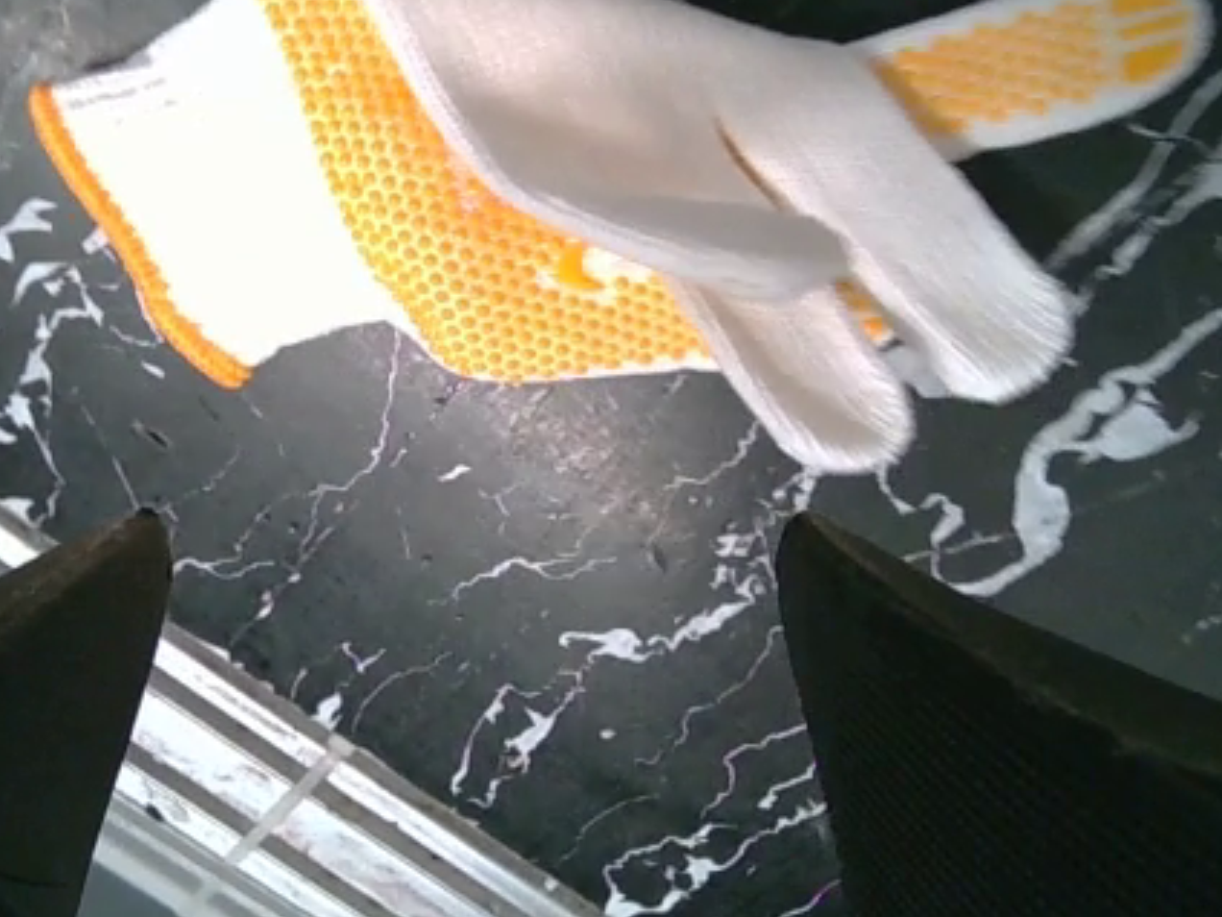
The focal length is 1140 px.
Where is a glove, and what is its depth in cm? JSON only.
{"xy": [531, 113], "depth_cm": 20.2}
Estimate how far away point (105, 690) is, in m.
0.123
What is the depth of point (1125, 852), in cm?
6.9
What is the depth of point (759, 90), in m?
0.211
